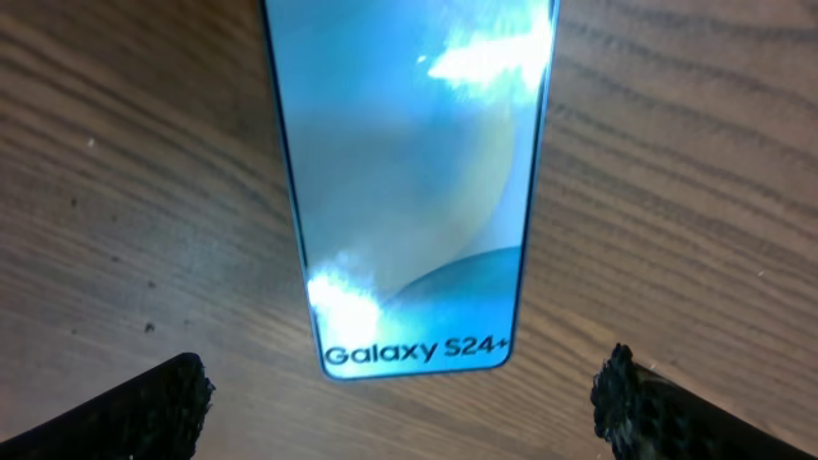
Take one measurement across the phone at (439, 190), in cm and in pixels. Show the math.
True size ≈ 7.5 cm
Edges: (289, 190), (533, 190)
Size in the image = 533 − 289 = 244 px
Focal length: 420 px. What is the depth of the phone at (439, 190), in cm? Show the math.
Distance from the camera = focal length × true size / size in the image = 420 × 7.5 / 244 = 12.9 cm
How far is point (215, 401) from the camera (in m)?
0.174
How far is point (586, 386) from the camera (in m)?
0.191
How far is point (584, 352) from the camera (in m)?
0.181
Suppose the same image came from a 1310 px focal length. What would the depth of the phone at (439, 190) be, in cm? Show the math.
Distance from the camera = focal length × true size / size in the image = 1310 × 7.5 / 244 = 40.3 cm
